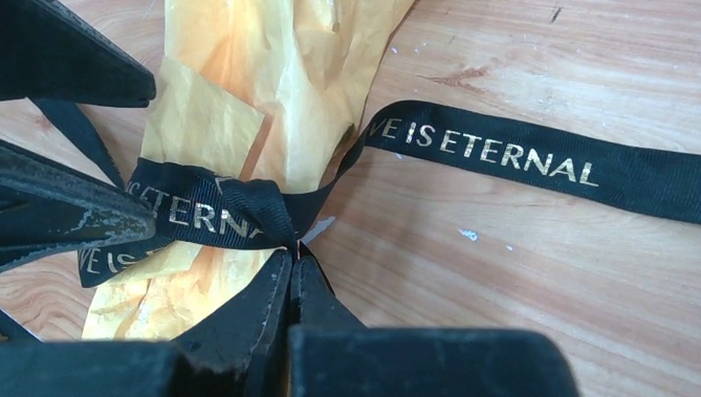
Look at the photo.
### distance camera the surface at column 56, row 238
4.6 inches

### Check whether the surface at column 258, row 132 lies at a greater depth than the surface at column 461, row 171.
nope

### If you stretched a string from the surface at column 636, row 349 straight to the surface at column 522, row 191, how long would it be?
2.6 inches

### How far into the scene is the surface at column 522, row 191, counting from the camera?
7.2 inches

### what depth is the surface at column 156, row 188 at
5.7 inches

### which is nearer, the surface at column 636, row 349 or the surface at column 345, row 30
the surface at column 636, row 349

